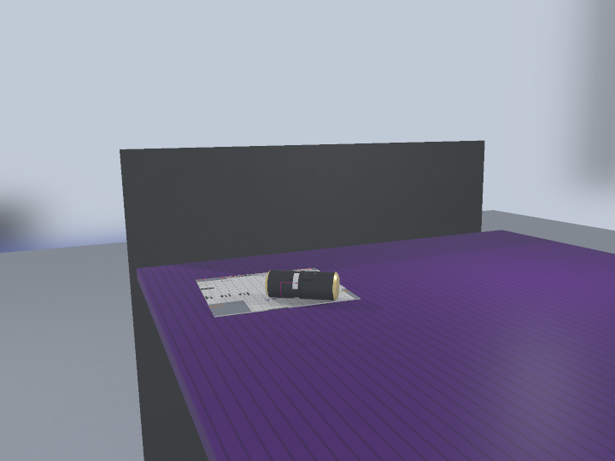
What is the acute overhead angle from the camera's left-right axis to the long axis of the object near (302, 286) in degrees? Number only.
12
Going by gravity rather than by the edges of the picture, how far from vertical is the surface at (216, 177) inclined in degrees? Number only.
0
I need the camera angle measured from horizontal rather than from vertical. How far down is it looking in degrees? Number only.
10
